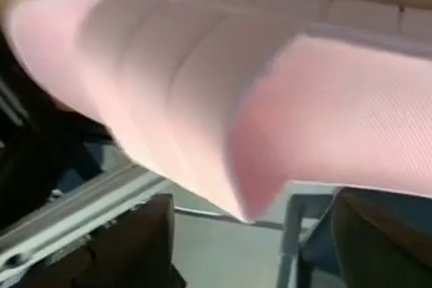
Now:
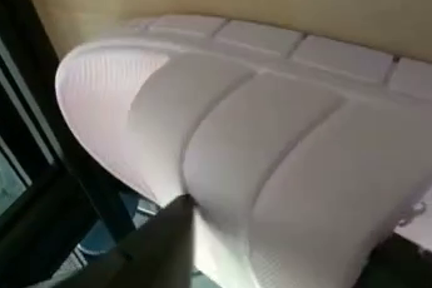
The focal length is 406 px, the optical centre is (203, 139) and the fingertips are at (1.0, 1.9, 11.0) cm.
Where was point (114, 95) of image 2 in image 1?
[59, 33]
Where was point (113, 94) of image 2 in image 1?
[58, 32]
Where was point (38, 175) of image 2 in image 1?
[9, 138]
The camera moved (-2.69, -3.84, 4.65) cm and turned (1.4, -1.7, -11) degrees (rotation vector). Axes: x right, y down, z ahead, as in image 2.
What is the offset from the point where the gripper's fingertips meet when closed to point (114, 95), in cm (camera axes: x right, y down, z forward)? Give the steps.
In image 1: (59, 33)
Lens distortion: small
Corrected for the turn = (59, 33) rotated by (-1.4, 1.7, 11) degrees = (95, 20)
Parallax in y = 20 - 95 = -75 px
Pixels from centre = 20 - 139 = -119 px
Depth = (focal length * move down - pixels from centre * move ahead) / parallax = (406 * (-3.84) - (-119) * 4.65) / (-75) = (-1559.04 - (-553.35)) / (-75) = -1005.69 / (-75) = 13.4 cm
Right of the camera = (x - centre x) * depth / focal length = (114 - 203) * 13.4 / 406 = -2.9 cm
Down from the camera = (y - centre y) * depth / focal length = (95 - 139) * 13.4 / 406 = -1.5 cm
Offset = (right, down, depth) - fingertips = (-2.9, -1.5, 13.4) - (1.0, 1.9, 11.0) = (-3.9, -3.4, 2.4) cm
Between the fingers? no
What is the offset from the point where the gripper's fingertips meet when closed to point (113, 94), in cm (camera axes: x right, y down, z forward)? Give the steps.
In image 1: (58, 32)
Lens distortion: small
Corrected for the turn = (58, 32) rotated by (-1.4, 1.7, 11) degrees = (94, 19)
Parallax in y = 19 - 94 = -75 px
Pixels from centre = 19 - 139 = -120 px
Depth = (focal length * move down - pixels from centre * move ahead) / parallax = (406 * (-3.84) - (-120) * 4.65) / (-75) = (-1559.04 - (-558)) / (-75) = -1001.04 / (-75) = 13.3 cm
Right of the camera = (x - centre x) * depth / focal length = (113 - 203) * 13.3 / 406 = -2.9 cm
Down from the camera = (y - centre y) * depth / focal length = (94 - 139) * 13.3 / 406 = -1.5 cm
Offset = (right, down, depth) - fingertips = (-2.9, -1.5, 13.3) - (1.0, 1.9, 11.0) = (-3.9, -3.4, 2.3) cm
Between the fingers? no
